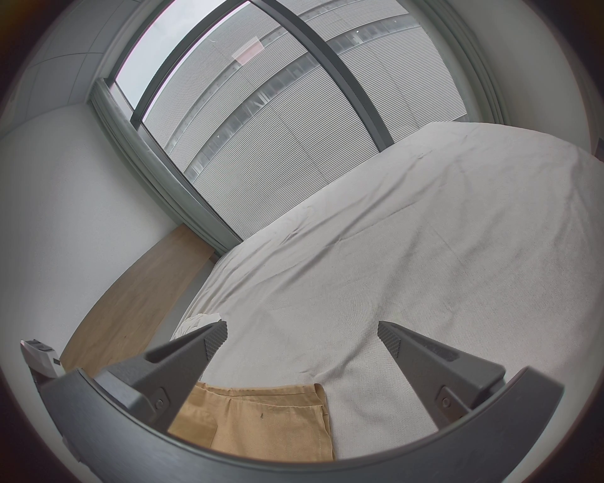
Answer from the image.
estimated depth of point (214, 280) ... 973 mm
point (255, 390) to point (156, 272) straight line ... 1125 mm
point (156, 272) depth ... 884 mm
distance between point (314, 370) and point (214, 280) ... 962 mm
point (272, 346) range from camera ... 307 mm
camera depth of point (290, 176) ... 1112 mm
